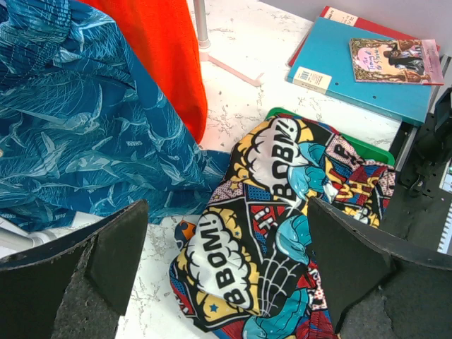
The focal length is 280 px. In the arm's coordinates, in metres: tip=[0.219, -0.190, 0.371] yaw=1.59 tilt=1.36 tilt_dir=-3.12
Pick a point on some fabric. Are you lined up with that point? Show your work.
Fabric: at (245, 278)
Where the gripper would land, going straight down: (237, 271)
Offset right in the image ≈ 0.011 m
Offset up in the image ≈ -0.009 m
Image right, in the arm's axes = (cos(yaw), sin(yaw)) = (cos(1.59), sin(1.59)) = (-0.019, 1.000)
Image up, in the arm's axes = (-sin(yaw), cos(yaw)) = (-1.000, -0.019)
Move = offset right × image right + offset up × image up = 0.011 × (-0.019, 1.000) + (-0.009) × (-1.000, -0.019) = (0.009, 0.011) m
Goal = tip + move = (0.219, -0.190) + (0.009, 0.011) = (0.228, -0.179) m
Distance to move = √(0.009² + 0.011²) = 0.014 m
Lined up (within 0.02 m)? 0.014 < 0.02, so yes
